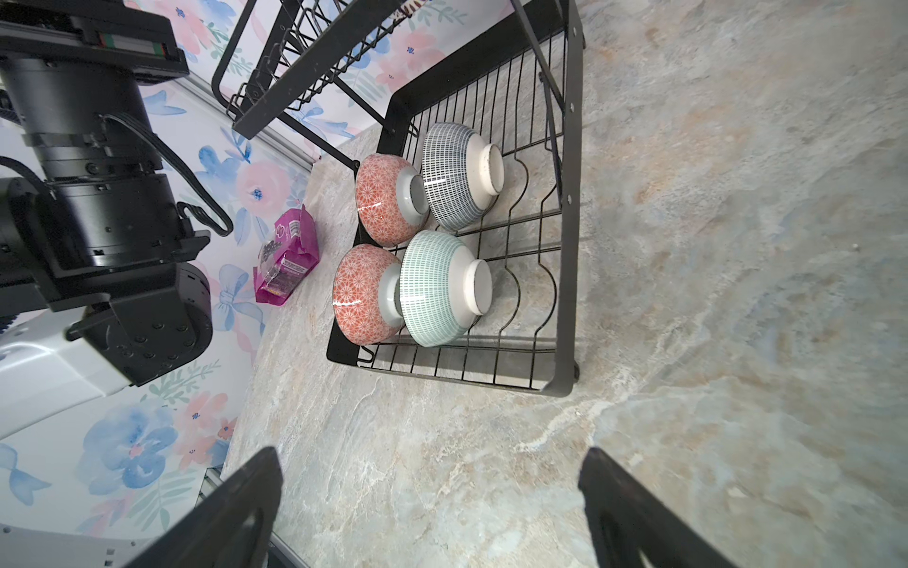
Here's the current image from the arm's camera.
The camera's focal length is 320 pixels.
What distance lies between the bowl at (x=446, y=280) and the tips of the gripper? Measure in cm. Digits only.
20

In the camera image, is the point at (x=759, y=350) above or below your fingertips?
above

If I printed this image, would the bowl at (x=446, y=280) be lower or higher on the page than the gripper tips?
higher

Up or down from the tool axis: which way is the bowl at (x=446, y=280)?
down

